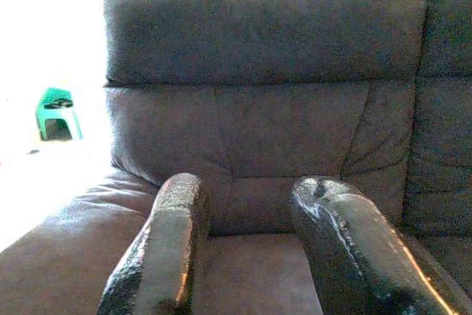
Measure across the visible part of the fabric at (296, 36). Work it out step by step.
True span ≈ 62.6 cm
Edge pixels: (108, 36), (420, 36)
Span in the image = 420 - 108 = 312 px
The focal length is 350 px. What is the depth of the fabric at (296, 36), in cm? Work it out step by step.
Depth = focal length × true span / span in the image = 350 × 62.6 / 312 = 70.2 cm
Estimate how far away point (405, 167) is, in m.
0.727
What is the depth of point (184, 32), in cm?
68.5
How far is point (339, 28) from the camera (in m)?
0.663
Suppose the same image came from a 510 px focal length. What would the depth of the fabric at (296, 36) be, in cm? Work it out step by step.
Depth = focal length × true span / span in the image = 510 × 62.6 / 312 = 102.3 cm
